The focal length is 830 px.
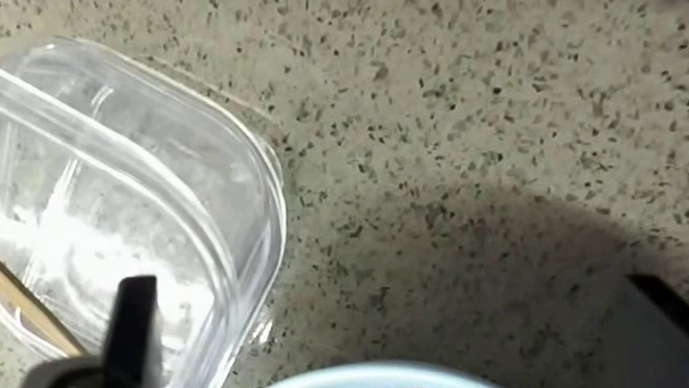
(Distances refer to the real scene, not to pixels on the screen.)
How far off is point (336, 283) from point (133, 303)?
9.13 inches

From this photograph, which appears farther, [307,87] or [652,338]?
[307,87]

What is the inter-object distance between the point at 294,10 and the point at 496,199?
0.11 metres

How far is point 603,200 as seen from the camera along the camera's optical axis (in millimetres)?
344

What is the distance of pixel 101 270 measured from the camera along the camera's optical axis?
375 mm

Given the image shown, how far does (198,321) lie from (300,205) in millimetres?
71

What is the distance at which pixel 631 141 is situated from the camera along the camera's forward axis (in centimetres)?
33.8

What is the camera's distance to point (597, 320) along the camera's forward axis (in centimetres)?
35.5

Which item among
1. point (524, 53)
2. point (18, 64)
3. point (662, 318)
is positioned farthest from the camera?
point (18, 64)

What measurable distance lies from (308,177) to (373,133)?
0.110ft

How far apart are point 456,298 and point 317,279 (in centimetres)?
6.0

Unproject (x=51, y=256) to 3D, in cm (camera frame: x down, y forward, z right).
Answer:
(3.0, 37.8, -13.8)

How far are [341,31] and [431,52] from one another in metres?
0.04

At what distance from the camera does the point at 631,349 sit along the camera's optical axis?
160mm

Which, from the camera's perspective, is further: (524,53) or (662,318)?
(524,53)

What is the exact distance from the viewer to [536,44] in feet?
1.10

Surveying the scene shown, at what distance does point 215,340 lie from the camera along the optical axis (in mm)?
370

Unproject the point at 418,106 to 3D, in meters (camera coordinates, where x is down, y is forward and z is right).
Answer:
(-0.035, 0.345, 0.029)

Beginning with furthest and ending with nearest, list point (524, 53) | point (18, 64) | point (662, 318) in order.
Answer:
point (18, 64), point (524, 53), point (662, 318)

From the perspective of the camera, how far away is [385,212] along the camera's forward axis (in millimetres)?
357

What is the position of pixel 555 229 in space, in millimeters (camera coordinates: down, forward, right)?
(15, 349, 84)

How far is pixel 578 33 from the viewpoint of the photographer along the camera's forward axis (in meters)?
0.33
